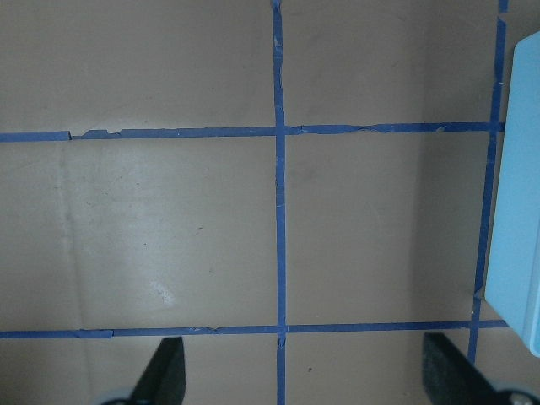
In terms of distance to the camera, between pixel (x=434, y=250) and pixel (x=438, y=388) the larger belongs to pixel (x=434, y=250).
Relative to the camera, pixel (x=444, y=128) sits at a depth of 43.3 centimetres.
Pixel (x=407, y=56) appears at a camera distance of 41.7 centimetres.
Looking through the camera, pixel (x=466, y=305) is about 47.8 centimetres away.
The 3D distance between pixel (x=466, y=305) and pixel (x=438, y=388) comes to 39.7 centimetres.
Measured in 3D, the distance from pixel (x=510, y=271) to pixel (x=444, y=128) is 17.0 centimetres.
Along the camera's viewing axis, pixel (x=510, y=271) is 42.2 centimetres out.
